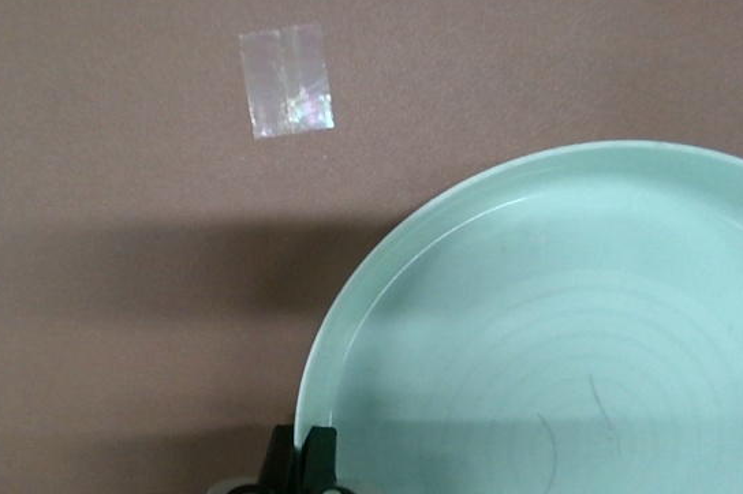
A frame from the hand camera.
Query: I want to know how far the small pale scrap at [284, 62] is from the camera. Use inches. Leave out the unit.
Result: 5.9
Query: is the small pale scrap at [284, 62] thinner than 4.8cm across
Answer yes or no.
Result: yes
